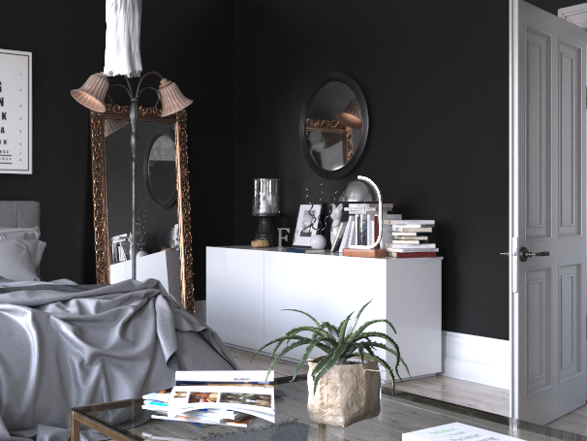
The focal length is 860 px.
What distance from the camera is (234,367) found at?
540 cm

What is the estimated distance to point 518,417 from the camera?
464 centimetres

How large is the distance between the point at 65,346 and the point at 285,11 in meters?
4.33

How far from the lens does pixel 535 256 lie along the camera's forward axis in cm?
480

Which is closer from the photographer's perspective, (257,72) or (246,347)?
(246,347)

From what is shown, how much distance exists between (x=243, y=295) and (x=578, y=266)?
301cm

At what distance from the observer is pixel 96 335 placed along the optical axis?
489cm

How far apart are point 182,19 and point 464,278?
12.8 ft

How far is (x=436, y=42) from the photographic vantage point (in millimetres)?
6455

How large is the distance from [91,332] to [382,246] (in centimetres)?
243

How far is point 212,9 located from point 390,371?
6501 mm

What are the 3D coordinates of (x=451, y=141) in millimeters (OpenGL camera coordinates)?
(1168, 587, -6344)

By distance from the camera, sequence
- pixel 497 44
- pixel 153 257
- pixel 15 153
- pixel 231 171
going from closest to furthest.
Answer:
pixel 497 44 → pixel 15 153 → pixel 153 257 → pixel 231 171

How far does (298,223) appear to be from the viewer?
7.73 m

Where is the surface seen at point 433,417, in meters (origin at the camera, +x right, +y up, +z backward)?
(0.45, -0.63, -2.79)

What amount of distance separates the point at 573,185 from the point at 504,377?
57.7 inches

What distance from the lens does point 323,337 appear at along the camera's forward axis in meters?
2.65

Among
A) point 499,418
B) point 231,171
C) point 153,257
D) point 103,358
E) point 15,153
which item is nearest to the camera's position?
point 499,418

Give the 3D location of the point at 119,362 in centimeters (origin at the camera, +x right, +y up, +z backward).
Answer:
(-98, -80, -485)

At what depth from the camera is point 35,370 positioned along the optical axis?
454 cm

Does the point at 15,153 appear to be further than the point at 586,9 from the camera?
Yes

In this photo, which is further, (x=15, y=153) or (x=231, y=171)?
(x=231, y=171)

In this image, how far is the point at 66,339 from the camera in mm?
4779
